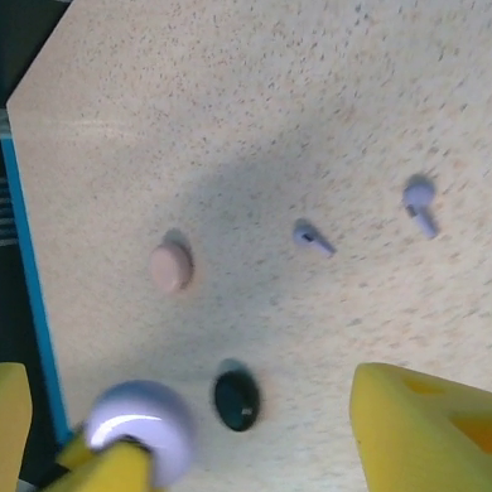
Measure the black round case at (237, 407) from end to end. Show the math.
Actual span ≈ 4.8 cm
Edges: (237, 370), (237, 430)
Span in pixels = 430 − 370 = 60 px
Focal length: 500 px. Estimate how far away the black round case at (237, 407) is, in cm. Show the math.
Distance = focal length × actual span / span in pixels = 500 × 4.8 / 60 = 40.0 cm
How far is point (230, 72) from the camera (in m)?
0.41
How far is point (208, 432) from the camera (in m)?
0.46
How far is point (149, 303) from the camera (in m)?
0.53
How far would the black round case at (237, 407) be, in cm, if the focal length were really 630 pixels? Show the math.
Distance = focal length × actual span / span in pixels = 630 × 4.8 / 60 = 50.4 cm
